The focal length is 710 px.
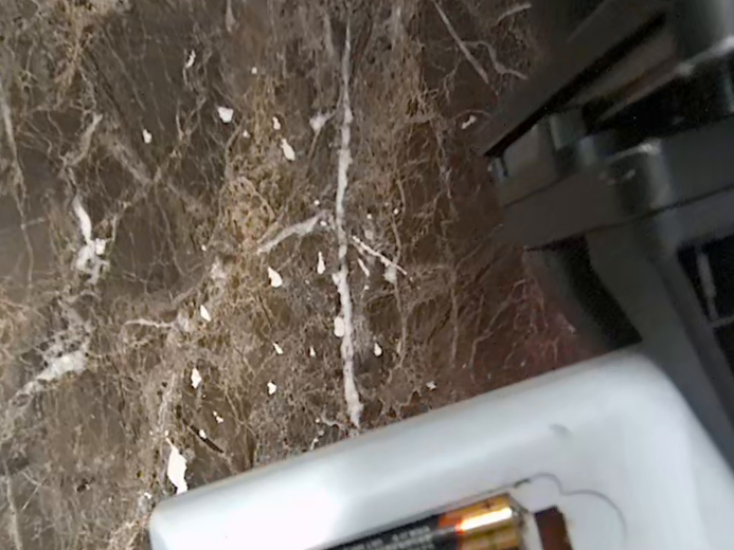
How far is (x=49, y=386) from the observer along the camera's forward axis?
266 mm

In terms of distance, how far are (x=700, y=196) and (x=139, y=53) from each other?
10.27 inches

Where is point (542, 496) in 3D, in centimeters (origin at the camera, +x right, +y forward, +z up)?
(3.1, 12.8, -3.8)

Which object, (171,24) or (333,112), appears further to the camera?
(333,112)

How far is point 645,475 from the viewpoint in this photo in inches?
5.11

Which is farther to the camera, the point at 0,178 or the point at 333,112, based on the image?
the point at 333,112

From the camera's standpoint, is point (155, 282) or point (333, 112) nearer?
point (155, 282)

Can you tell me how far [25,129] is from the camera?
0.933ft

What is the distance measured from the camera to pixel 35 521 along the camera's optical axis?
0.25m

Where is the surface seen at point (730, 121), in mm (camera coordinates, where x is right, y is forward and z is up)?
(47, 108, 18)

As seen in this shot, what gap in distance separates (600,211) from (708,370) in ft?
0.09

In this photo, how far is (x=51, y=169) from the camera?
0.28 metres

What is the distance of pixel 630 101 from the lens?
0.384 ft

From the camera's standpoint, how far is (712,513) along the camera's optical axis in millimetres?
131

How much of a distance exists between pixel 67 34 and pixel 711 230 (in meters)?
0.27

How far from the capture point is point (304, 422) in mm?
308

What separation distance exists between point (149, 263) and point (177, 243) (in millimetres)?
15

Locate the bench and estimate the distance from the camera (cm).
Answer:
(144, 195), 30.0 cm

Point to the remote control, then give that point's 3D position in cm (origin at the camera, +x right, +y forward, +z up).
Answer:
[639,435], at (4.7, 13.0, -2.7)
